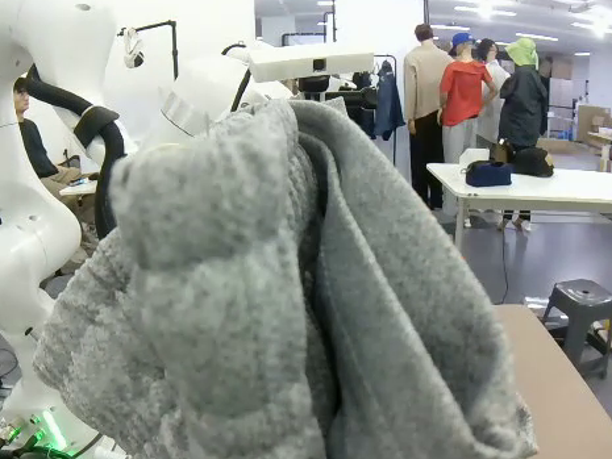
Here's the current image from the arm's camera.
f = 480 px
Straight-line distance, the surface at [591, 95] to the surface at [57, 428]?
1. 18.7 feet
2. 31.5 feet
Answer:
1
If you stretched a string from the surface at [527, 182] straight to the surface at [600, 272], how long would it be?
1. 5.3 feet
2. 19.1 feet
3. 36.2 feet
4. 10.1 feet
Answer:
1
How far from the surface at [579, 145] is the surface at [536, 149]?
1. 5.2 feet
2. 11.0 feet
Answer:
2
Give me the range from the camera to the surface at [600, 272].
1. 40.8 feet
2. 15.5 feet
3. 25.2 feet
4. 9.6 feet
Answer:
4
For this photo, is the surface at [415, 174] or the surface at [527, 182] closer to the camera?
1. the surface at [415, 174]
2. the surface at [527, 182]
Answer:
2
